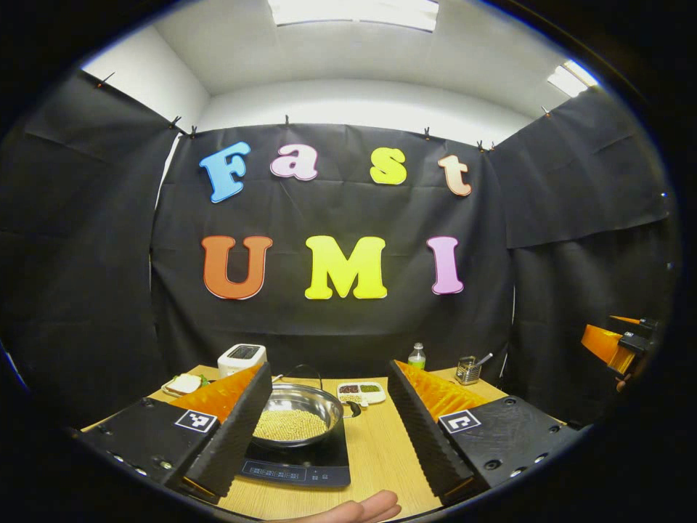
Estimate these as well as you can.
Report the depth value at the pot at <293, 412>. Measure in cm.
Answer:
Approx. 45.7 centimeters.
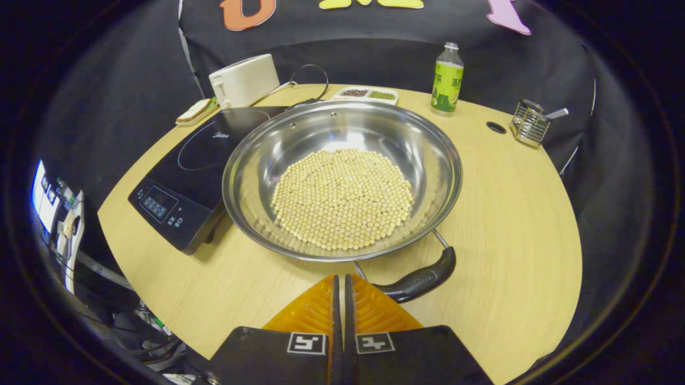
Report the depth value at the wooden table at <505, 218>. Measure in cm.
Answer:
Approx. 22.5 centimeters.
